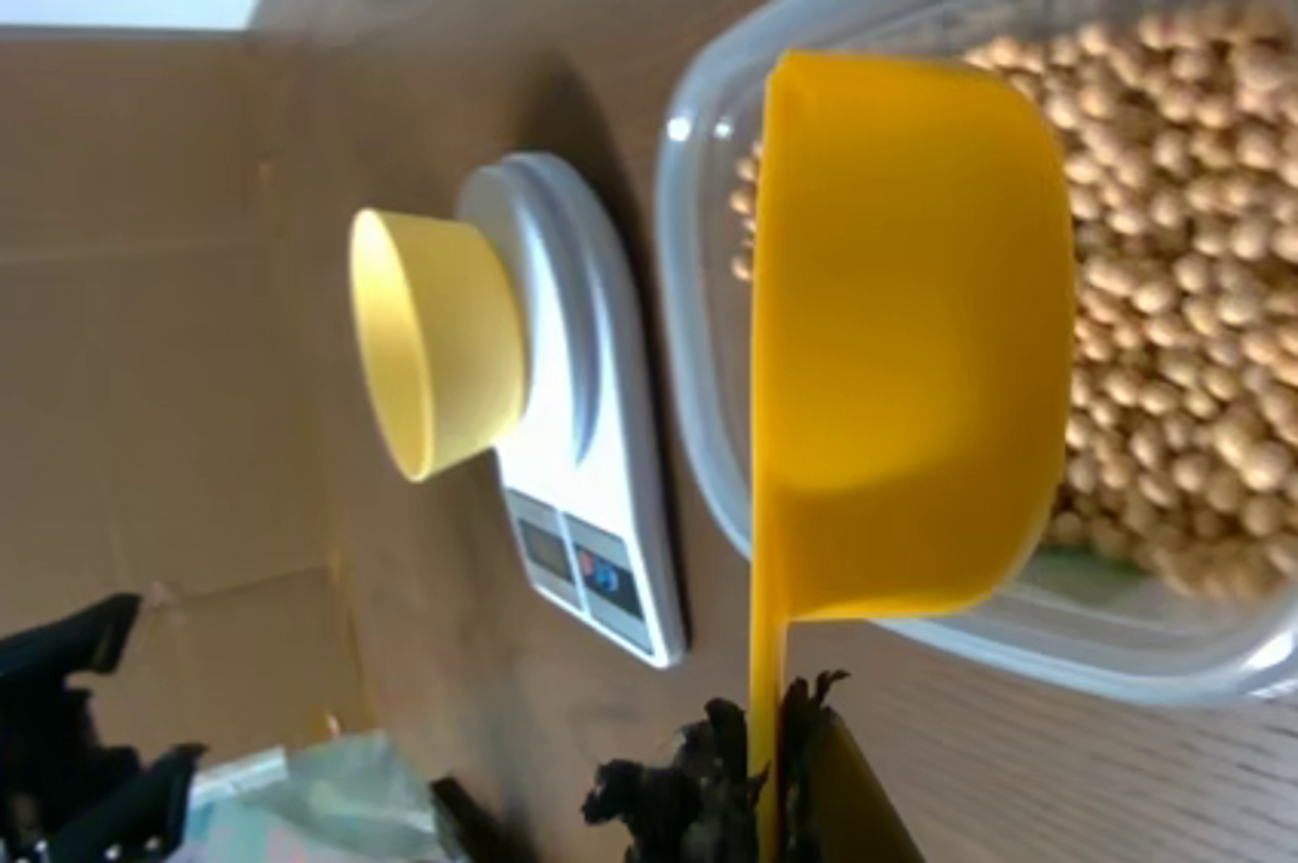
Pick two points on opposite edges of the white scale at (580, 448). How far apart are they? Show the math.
Actual size ≈ 21.8 cm
Opposite edges: (530, 155), (612, 641)
Size in pixels = sqrt((612 - 530)^2 + (641 - 155)^2) = 493 px
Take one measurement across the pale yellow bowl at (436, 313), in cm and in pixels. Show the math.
Actual size ≈ 9.9 cm
Opposite edges: (417, 217), (466, 457)
Size in pixels = sqrt((466 - 417)^2 + (457 - 217)^2) = 245 px
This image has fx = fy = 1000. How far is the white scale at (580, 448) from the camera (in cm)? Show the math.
Distance from the camera = focal length * actual size / size in pixels = 1000 * 21.8 / 493 = 44.2 cm
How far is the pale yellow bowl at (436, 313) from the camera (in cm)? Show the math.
Distance from the camera = focal length * actual size / size in pixels = 1000 * 9.9 / 245 = 40.4 cm
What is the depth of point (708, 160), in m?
0.223
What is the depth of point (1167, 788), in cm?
23.3
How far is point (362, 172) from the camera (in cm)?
73.0
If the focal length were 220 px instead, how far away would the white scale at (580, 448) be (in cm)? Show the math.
Distance from the camera = focal length * actual size / size in pixels = 220 * 21.8 / 493 = 9.7 cm
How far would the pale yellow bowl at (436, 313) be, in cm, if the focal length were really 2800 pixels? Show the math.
Distance from the camera = focal length * actual size / size in pixels = 2800 * 9.9 / 245 = 113.1 cm
